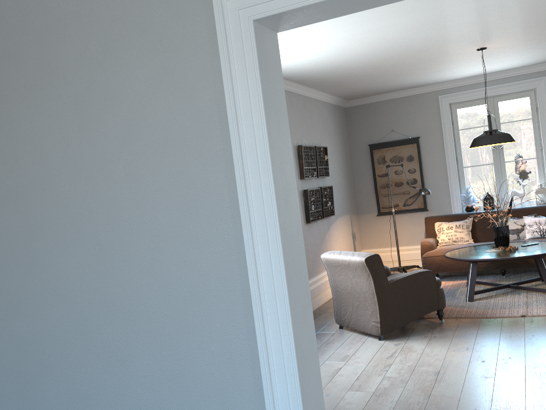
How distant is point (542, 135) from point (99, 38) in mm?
7433

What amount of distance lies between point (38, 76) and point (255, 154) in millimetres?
1084

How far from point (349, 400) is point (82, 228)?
233 centimetres

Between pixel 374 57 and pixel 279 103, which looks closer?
pixel 279 103

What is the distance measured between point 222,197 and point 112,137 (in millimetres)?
548

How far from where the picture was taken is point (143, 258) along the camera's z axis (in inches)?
91.3

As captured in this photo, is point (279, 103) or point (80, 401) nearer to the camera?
point (279, 103)

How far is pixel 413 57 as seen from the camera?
21.5 feet

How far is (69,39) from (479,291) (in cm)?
532

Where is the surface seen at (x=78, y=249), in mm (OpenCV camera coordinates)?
(-832, 189, 2450)

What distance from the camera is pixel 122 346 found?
2.39 metres

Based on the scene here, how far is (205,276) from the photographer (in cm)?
221

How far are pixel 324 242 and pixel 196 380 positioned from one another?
5.50 metres

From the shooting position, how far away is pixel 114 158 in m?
2.34

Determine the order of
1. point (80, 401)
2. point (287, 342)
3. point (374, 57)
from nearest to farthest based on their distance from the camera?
point (287, 342) < point (80, 401) < point (374, 57)

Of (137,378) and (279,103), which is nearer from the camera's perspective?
(279,103)

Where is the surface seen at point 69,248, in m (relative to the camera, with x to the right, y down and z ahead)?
(-0.87, 0.19, 2.47)

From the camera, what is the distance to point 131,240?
2.34 meters

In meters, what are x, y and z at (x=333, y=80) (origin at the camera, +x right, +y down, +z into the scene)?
(0.75, -1.54, 7.25)

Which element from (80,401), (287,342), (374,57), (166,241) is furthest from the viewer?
(374,57)

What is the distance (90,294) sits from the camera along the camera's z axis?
244 centimetres

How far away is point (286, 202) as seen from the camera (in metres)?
2.15

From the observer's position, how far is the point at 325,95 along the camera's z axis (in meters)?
8.22
